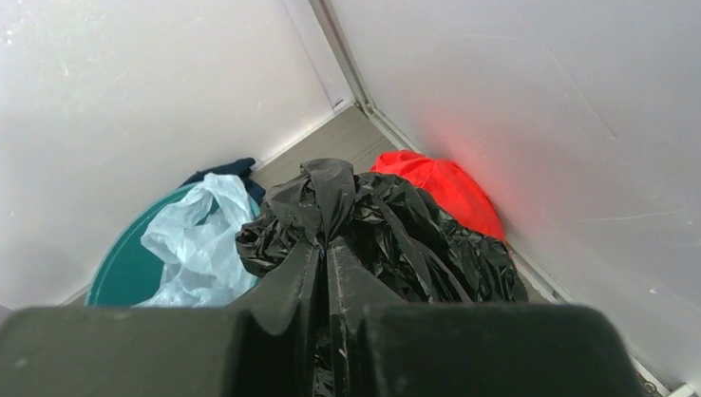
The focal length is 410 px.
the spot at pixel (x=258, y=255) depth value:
17.1 cm
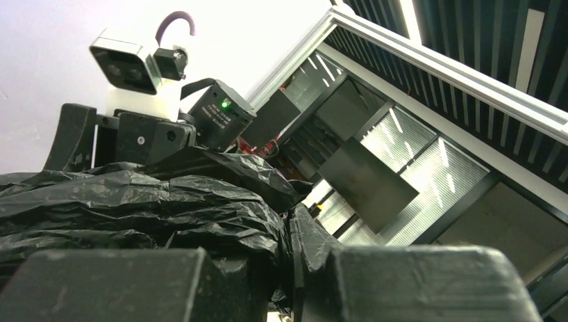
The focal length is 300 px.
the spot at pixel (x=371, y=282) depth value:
3.2 cm
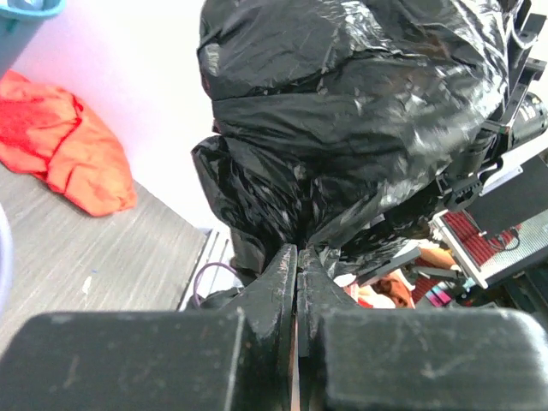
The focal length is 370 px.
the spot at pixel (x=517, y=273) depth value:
367.2 cm
